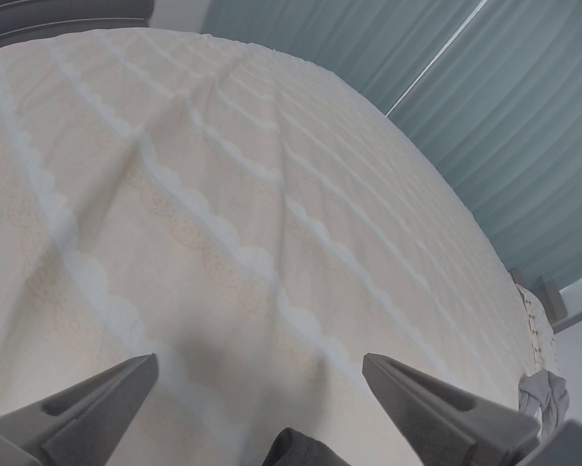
- the depth at the point at 129,96?
(1) 86 millimetres (2) 165 millimetres (3) 598 millimetres (4) 314 millimetres
- 2
- Would the point at 279,110 be farther from the viewpoint than the point at 233,369?
(1) Yes (2) No
- 1
- Can you measure the point at 233,369 to the point at 93,143?
(1) 87 millimetres (2) 174 millimetres
- 2
- I need to know: is the point at 93,143 nearer the camera than the point at 236,415 is?
(1) No (2) Yes
- 1
- Need depth of the point at 302,313 from the camera.
(1) 137 millimetres (2) 96 millimetres (3) 67 millimetres
- 1
- How far do you reckon the point at 279,110 is from the point at 302,313?
(1) 548 millimetres (2) 773 millimetres (3) 388 millimetres (4) 275 millimetres
- 4
